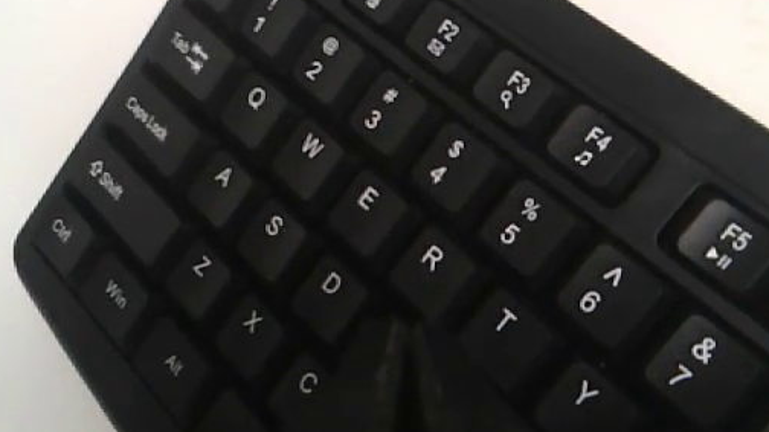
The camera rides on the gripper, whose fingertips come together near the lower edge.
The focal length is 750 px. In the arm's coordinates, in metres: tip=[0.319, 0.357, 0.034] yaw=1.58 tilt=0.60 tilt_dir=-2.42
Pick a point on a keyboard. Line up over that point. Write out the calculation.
Keyboard: pixel (362, 122)
Where the gripper would land: (462, 389)
Error right in the picture ~ -0.025 m
Error up in the picture ~ 0.054 m
Picture right, in the arm's axes = (cos(yaw), sin(yaw)) = (cos(1.58), sin(1.58)) = (-0.009, 1.000)
Picture up, in the arm's axes = (-sin(yaw), cos(yaw)) = (-1.000, -0.009)
Move = error right * picture right + error up * picture up = -0.025 * (-0.009, 1.000) + 0.054 * (-1.000, -0.009) = (-0.054, -0.025) m
Target = tip + move = (0.319, 0.357) + (-0.054, -0.025) = (0.265, 0.332) m
Distance to move = sqrt((-0.054)**2 + (-0.025)**2) = 0.060 m
Lined up before moving (within 0.02 m)? 0.060 >= 0.02, so no
